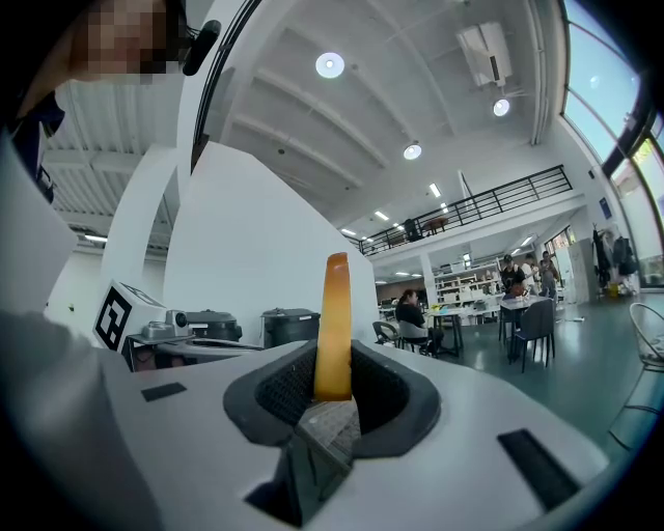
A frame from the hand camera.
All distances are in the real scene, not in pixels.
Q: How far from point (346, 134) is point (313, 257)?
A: Estimated: 4.35 m.
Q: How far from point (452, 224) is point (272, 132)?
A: Estimated: 6.37 m.
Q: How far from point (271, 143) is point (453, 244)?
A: Estimated: 6.25 m.
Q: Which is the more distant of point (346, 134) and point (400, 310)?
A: Point (346, 134) is the farther one.
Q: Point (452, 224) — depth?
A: It's 4.50 m away.
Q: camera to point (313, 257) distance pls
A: Around 2.54 m.
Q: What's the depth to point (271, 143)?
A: It's roughly 3.95 m from the lens.
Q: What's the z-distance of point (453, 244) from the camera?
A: It's about 3.86 m away.
